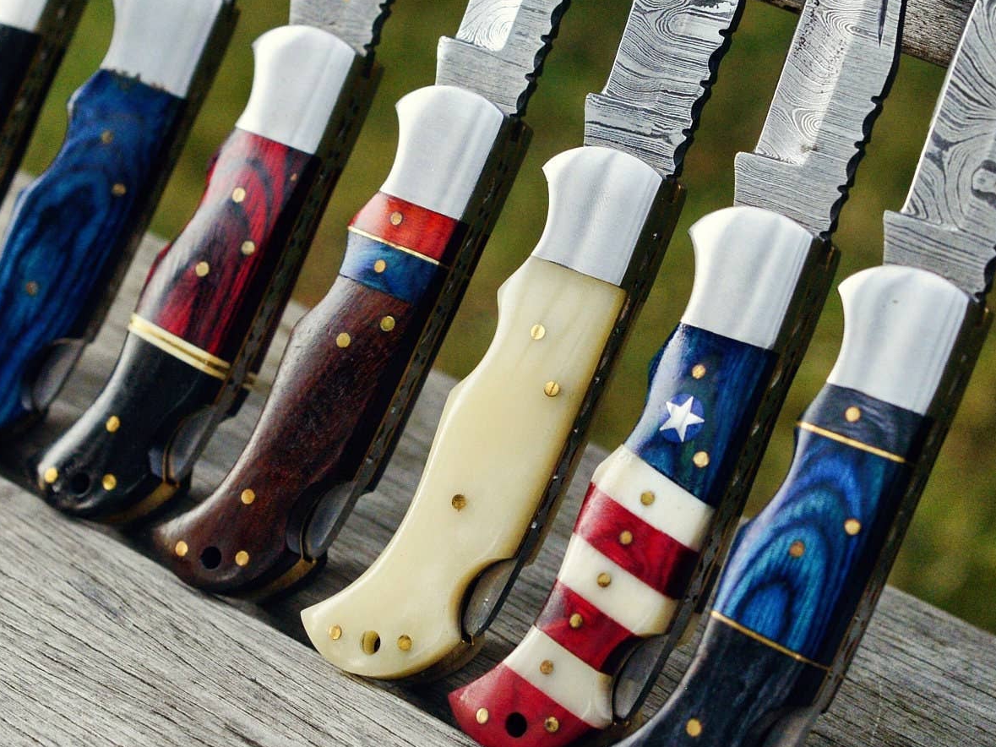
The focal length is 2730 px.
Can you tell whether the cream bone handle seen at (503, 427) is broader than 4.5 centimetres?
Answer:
no
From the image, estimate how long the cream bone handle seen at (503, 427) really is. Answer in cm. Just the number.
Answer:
9.0
